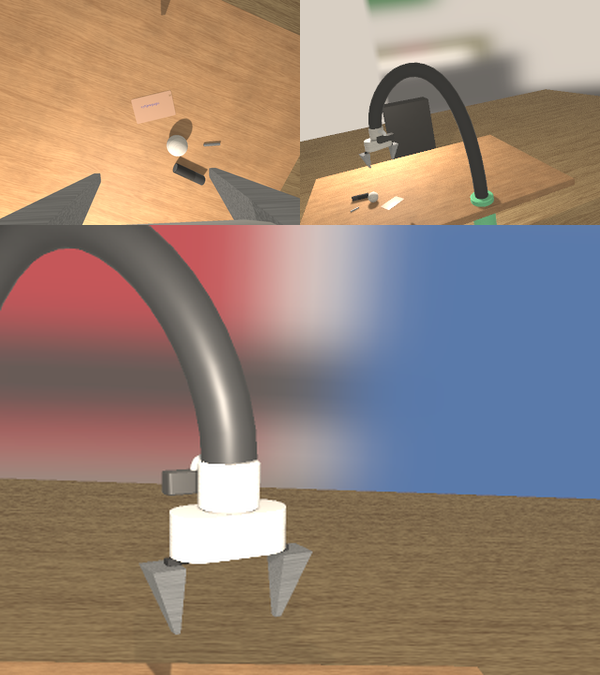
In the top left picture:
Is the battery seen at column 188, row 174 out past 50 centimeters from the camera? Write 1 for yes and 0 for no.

0

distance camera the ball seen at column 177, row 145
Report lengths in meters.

0.243 meters

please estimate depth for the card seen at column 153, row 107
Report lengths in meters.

0.271 meters

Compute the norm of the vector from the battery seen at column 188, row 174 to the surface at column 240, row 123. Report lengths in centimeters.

15.9 centimeters

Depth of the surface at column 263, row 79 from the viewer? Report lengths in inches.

10.7 inches

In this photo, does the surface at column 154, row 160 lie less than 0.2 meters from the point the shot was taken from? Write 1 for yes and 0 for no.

0

